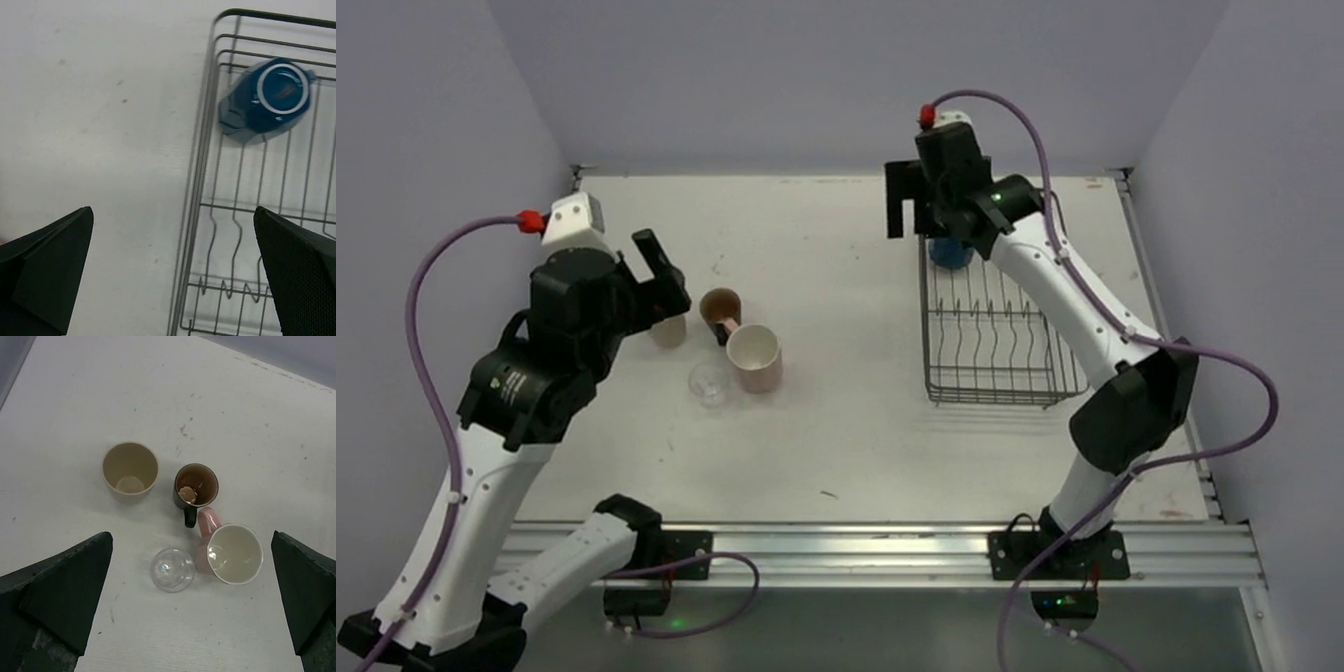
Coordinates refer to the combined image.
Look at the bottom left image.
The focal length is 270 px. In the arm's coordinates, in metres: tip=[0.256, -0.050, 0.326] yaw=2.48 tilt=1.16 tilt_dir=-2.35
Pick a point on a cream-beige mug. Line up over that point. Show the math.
Cream-beige mug: pixel (130, 470)
Spot straight below the gripper: (147, 577)
Error right in the picture ~ -0.039 m
Error up in the picture ~ 0.169 m
Picture right, in the arm's axes = (cos(yaw), sin(yaw)) = (cos(2.48), sin(2.48)) = (-0.789, 0.614)
Picture up, in the arm's axes = (-sin(yaw), cos(yaw)) = (-0.614, -0.789)
Move = error right * picture right + error up * picture up = -0.039 * (-0.789, 0.614) + 0.169 * (-0.614, -0.789) = (-0.073, -0.157) m
Target = tip + move = (0.256, -0.050) + (-0.073, -0.157) = (0.183, -0.207) m
Distance to move = sqrt((-0.073)**2 + (-0.157)**2) = 0.173 m
Lined up to begin with (within 0.02 m)? 0.173 >= 0.02, so no
